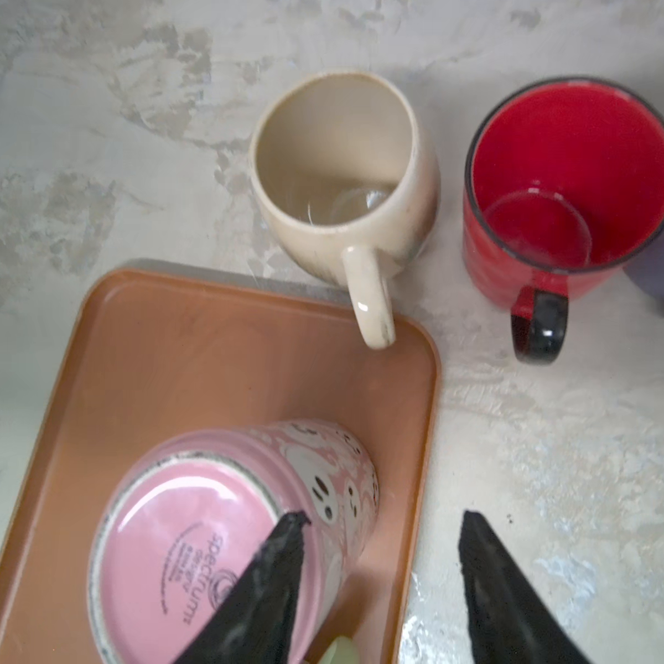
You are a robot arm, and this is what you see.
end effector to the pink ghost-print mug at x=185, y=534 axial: 2 cm
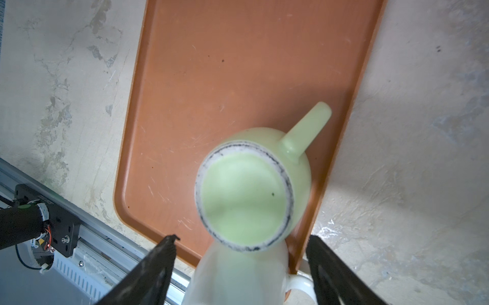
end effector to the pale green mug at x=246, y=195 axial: 1 cm
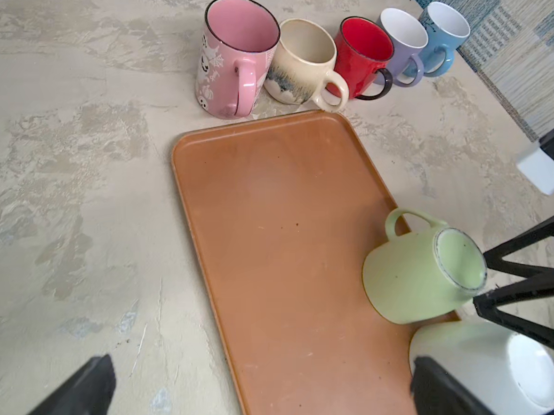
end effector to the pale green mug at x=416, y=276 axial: 16 cm
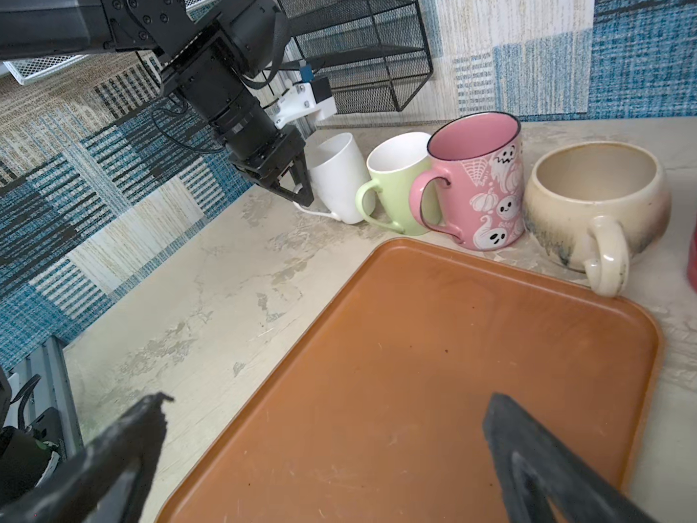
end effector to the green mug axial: 30 cm
